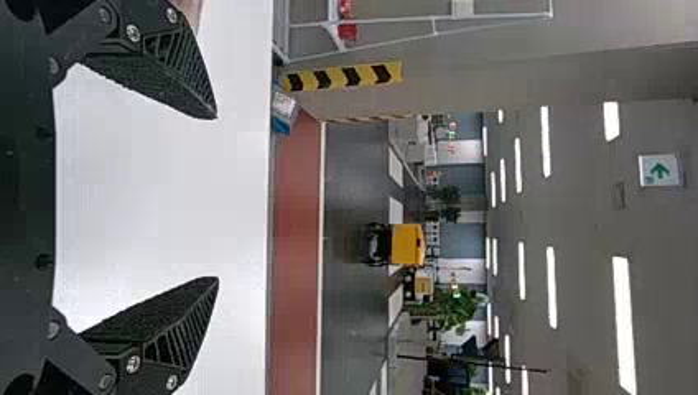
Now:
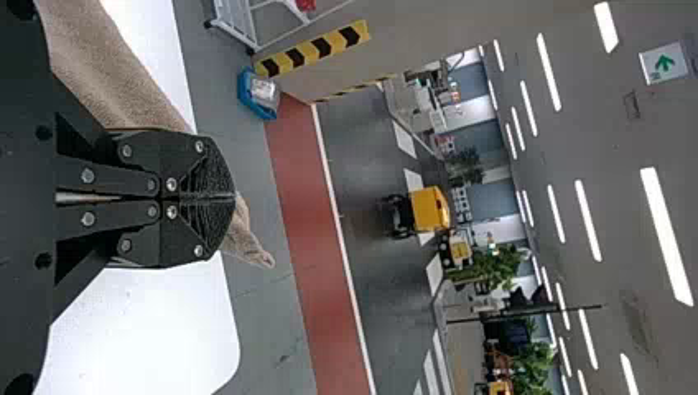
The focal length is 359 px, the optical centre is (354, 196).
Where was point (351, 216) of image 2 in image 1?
[334, 237]
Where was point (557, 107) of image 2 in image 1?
[546, 173]
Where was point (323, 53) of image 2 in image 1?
[351, 83]
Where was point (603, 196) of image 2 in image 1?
[571, 269]
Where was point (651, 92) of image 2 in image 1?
[639, 190]
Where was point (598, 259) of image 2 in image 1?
[553, 326]
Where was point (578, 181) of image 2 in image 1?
[550, 248]
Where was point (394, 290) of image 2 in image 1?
[356, 318]
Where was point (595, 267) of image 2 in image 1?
[548, 333]
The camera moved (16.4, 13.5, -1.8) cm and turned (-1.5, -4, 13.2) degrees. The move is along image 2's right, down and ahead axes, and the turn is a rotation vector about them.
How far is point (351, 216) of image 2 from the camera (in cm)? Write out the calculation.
In image 1: (334, 237)
Lens distortion: small
Without the rotation = (334, 237) rotated by (1.5, 4, -13.2) degrees = (368, 228)
Disparity in x = 368 - 351 = 17 px
Pixels from centre = 368 - 354 = 14 px
Depth = (focal length * move right - pixels from centre * move ahead) / disparity = (359 * 16.4 - 14 * (-1.8)) / 17 = (5887.6 - (-25.2)) / 17 = 5912.8 / 17 = 347.8 cm
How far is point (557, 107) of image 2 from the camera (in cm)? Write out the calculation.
In image 1: (546, 173)
Lens distortion: small
Without the rotation = (546, 173) rotated by (1.5, 4, -13.2) degrees = (568, 114)
Disparity in x = 568 - 557 = 11 px
Pixels from centre = 568 - 354 = 214 px
Depth = (focal length * move right - pixels from centre * move ahead) / disparity = (359 * 16.4 - 214 * (-1.8)) / 11 = (5887.6 - (-385.2)) / 11 = 6272.8 / 11 = 570.3 cm
